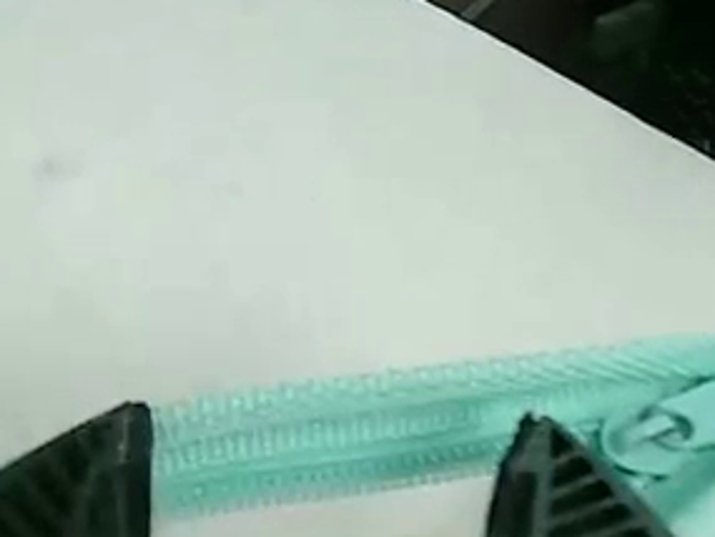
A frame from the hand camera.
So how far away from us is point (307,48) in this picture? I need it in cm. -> Point (307,48) sits about 48.5 cm away.
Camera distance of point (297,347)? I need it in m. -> Maybe 0.383 m.
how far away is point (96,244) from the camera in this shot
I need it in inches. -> It's 15.6 in away.
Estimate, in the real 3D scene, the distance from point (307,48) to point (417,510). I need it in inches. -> roughly 8.6 in
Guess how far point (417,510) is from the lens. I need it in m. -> Around 0.351 m.
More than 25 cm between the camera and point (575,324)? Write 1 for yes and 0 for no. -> 1
